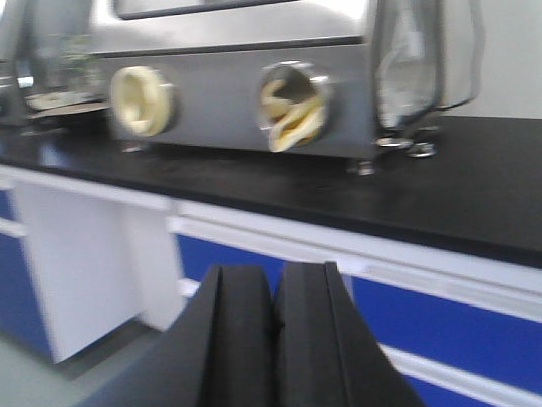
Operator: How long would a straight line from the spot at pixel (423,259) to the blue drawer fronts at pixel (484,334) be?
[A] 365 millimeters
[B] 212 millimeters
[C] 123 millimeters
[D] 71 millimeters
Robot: [C]
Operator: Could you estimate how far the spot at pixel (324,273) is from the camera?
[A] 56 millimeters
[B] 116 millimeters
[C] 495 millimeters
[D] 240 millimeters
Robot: [B]
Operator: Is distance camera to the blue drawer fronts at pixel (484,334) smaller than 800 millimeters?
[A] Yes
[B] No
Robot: [A]
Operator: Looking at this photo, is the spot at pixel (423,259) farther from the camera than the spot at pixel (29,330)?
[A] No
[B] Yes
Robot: [A]
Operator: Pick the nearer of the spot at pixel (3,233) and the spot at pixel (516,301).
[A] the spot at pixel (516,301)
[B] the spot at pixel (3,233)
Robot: [A]
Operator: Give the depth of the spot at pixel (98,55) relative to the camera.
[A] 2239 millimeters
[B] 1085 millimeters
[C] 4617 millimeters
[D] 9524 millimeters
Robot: [B]
